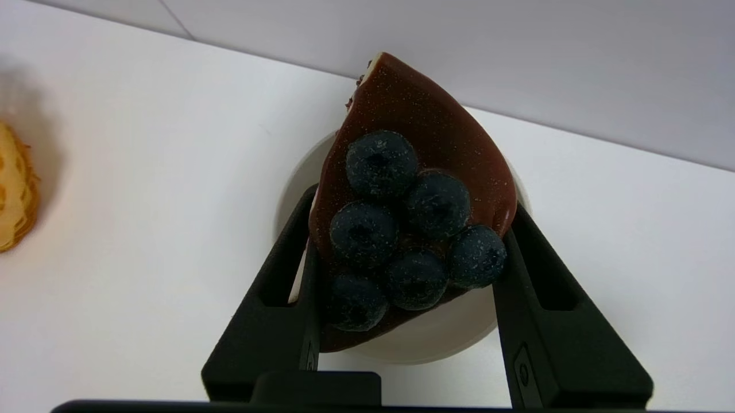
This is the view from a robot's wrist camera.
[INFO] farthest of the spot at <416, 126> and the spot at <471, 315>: The spot at <471, 315>.
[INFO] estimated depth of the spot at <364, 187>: 10.2 cm.
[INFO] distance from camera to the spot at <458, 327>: 20.9 cm.
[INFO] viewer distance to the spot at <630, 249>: 21.9 cm.
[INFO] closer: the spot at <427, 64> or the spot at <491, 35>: The spot at <491, 35>.
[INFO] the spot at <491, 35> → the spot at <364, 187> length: 15.0 cm.
